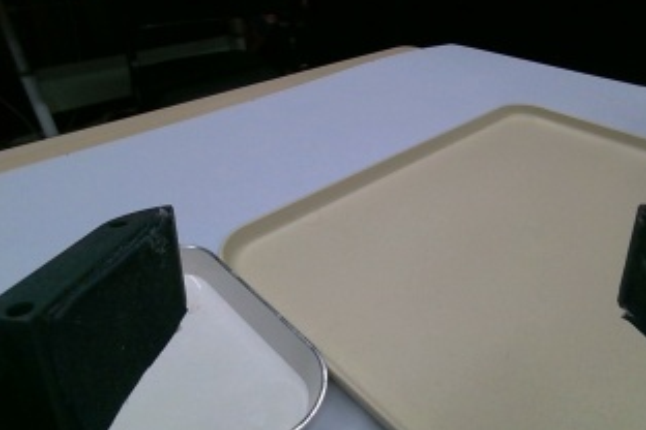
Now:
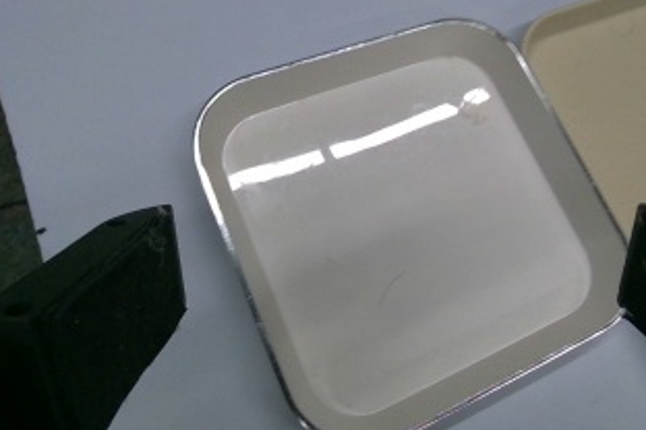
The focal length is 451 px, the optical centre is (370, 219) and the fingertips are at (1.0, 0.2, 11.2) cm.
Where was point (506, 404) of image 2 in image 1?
out of view
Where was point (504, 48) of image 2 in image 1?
[208, 257]
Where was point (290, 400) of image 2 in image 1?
out of view
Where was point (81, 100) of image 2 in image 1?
out of view
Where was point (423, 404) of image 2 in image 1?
out of view
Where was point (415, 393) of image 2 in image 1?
out of view
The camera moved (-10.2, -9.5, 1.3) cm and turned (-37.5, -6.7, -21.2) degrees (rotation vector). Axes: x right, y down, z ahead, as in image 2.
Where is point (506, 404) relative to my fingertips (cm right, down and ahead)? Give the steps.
In image 1: out of view, so can't triangulate
Estimated depth ≈ 17.9 cm
Right of the camera = (x - centre x) · depth / focal length = (506 - 370) · 17.9 / 451 = 5.4 cm
Down from the camera = (y - centre y) · depth / focal length = (404 - 219) · 17.9 / 451 = 7.3 cm
From the fingertips = (right, down, depth) - fingertips = (5.4, 7.3, 17.9) - (1.0, 0.2, 11.2) = (4.4, 7.1, 6.7) cm
Would closing now pinch that exact spot? no
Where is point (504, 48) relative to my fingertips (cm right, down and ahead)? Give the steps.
In image 1: (208, 257)
Lens distortion: small
With the camera's turn undone = (208, 257) rotated by (37.5, 6.7, 21.2) degrees = (296, -128)
Shift in x = 296 - 504 = -208 px
Pixels from centre = 296 - 370 = -74 px
Depth = (focal length · move right - pixels from centre · move ahead) / shift = (451 · (-10.2) - (-74) · 1.3) / (-208) = (-4600.2 - (-96.2)) / (-208) = -4504 / (-208) = 21.7 cm
Right of the camera = (x - centre x) · depth / focal length = (504 - 370) · 21.7 / 451 = 6.4 cm
Down from the camera = (y - centre y) · depth / focal length = (48 - 219) · 21.7 / 451 = -8.2 cm
From the fingertips = (right, down, depth) - fingertips = (6.4, -8.2, 21.7) - (1.0, 0.2, 11.2) = (5.4, -8.4, 10.5) cm
Would closing now pinch that exact spot? no
